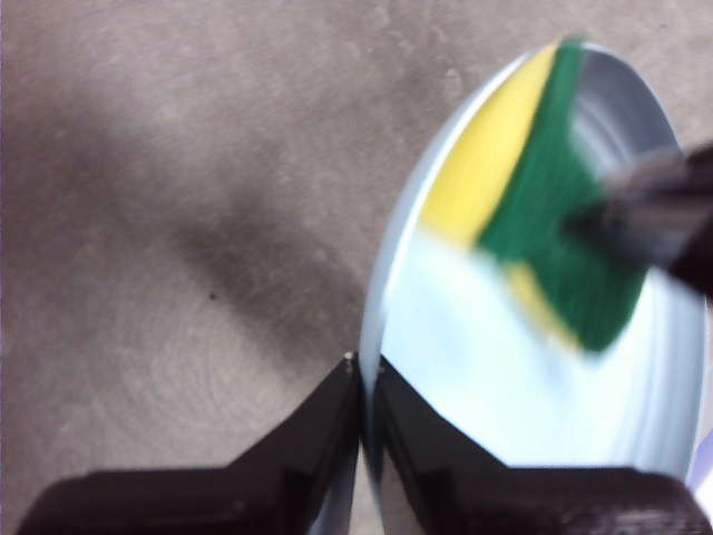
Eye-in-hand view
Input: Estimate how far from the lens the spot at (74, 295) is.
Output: 9.9 inches.
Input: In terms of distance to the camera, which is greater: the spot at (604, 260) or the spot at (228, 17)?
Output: The spot at (228, 17).
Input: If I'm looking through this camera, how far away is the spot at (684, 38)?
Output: 18.8 inches.
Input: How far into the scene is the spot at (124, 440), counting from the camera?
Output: 9.7 inches.
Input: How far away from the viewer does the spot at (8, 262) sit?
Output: 9.7 inches.
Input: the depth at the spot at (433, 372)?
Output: 6.1 inches.
